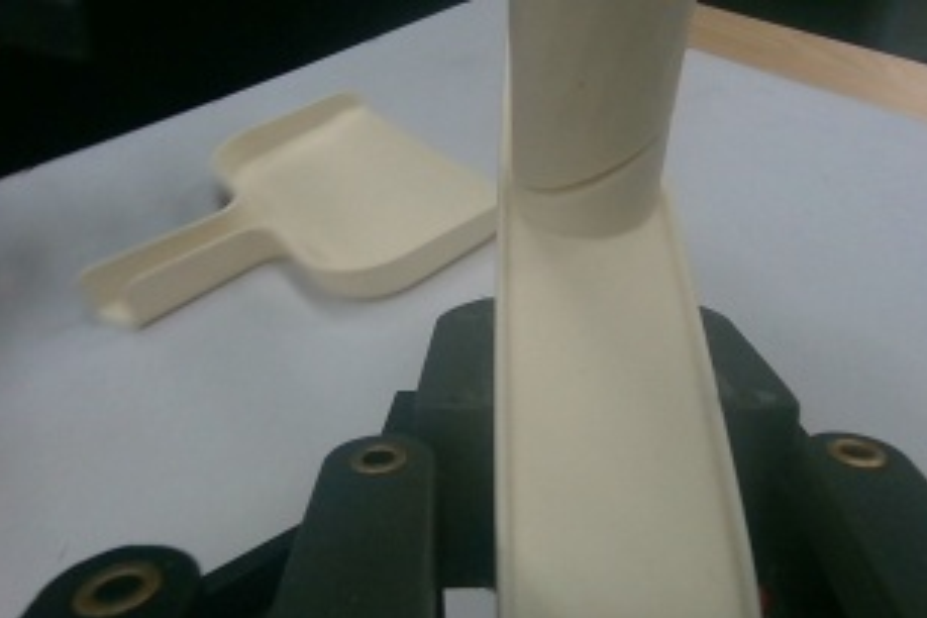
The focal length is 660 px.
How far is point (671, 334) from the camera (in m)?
0.08
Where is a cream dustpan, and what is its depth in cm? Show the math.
Location: (352, 204)
Edges: (93, 302), (447, 160)
Size in the image = √((447 - 93)² + (302 - 160)²) = 381 px
Physical size ≈ 18.1 cm
Depth = focal length × physical size / size in the image = 660 × 18.1 / 381 = 31.4 cm
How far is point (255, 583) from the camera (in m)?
0.07
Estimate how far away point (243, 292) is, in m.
0.30
